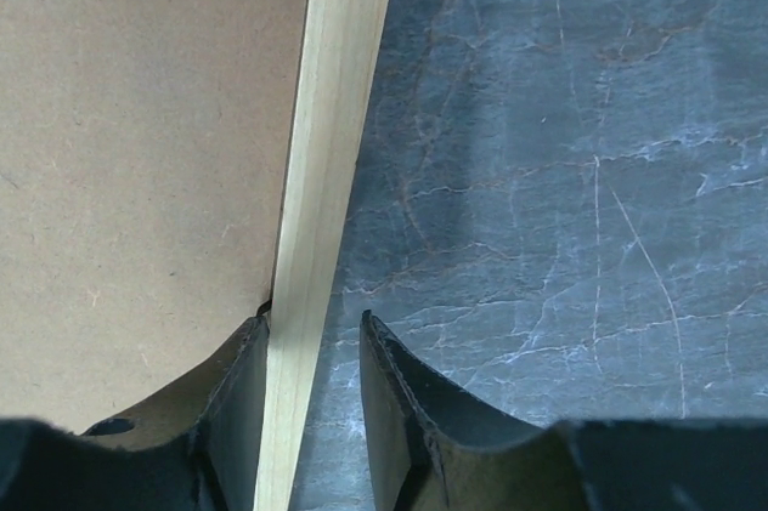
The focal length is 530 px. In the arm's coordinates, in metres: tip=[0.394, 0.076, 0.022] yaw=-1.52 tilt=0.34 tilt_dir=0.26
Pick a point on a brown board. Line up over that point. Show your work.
Brown board: pixel (50, 113)
Going straight down, the gripper lands at: (314, 312)
Gap right in the image ≈ -0.064 m
Gap up in the image ≈ 0.058 m
Image right, in the arm's axes = (cos(yaw), sin(yaw)) = (cos(-1.52), sin(-1.52)) = (0.051, -0.999)
Image up, in the arm's axes = (-sin(yaw), cos(yaw)) = (0.999, 0.051)
Move = gap right × image right + gap up × image up = -0.064 × (0.051, -0.999) + 0.058 × (0.999, 0.051) = (0.055, 0.067) m
Goal = tip + move = (0.394, 0.076) + (0.055, 0.067) = (0.449, 0.143) m
Distance to move = √(0.055² + 0.067²) = 0.087 m
Already lined up (within 0.02 m)? 0.087 ≥ 0.02, so no
